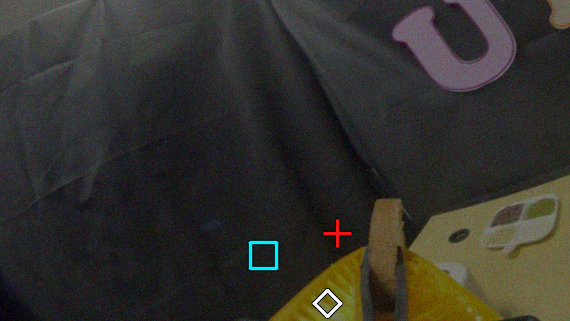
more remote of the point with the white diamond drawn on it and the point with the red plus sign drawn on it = The point with the red plus sign drawn on it.
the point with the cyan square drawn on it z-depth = 760 mm.
